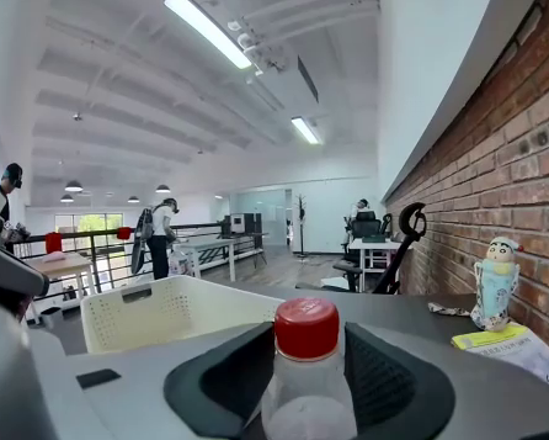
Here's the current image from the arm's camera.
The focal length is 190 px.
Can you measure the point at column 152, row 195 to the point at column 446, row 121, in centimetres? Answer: about 788.7 centimetres
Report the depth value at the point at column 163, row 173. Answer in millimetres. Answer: about 6595 millimetres
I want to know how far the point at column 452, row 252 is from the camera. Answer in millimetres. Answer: about 629 millimetres
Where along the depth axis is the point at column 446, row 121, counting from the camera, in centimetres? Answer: about 51.5 centimetres
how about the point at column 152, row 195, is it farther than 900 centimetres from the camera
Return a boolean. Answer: false
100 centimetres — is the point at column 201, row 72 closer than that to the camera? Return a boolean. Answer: false
